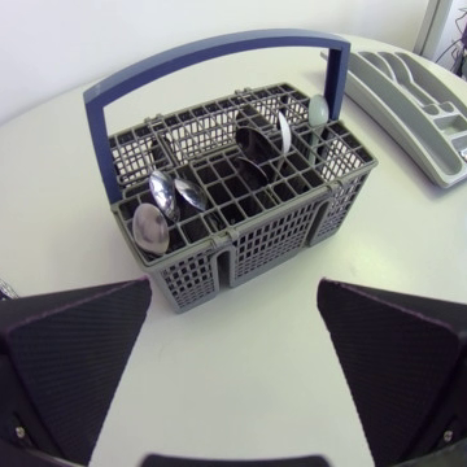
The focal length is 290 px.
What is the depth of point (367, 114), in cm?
48.2
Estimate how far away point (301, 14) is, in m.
0.697
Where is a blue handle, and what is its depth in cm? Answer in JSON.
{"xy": [196, 52], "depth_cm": 14.8}
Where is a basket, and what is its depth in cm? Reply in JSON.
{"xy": [265, 221], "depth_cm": 20.6}
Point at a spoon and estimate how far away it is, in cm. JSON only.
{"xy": [149, 228], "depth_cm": 17.6}
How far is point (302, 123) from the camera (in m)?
0.258
